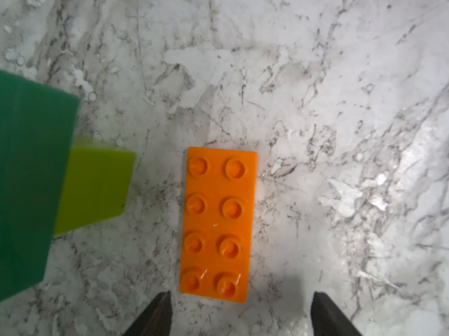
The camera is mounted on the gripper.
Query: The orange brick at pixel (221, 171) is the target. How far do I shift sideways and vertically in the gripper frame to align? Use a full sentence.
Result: It's 0.7 centimetres to the left and 4.4 centimetres up in the gripper's frame.
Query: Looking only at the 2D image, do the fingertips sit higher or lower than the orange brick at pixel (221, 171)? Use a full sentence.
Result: In the 2D image, the fingertips appear lower than the orange brick at pixel (221, 171).
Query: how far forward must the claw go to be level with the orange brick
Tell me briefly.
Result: Around 2.6 centimetres to go.
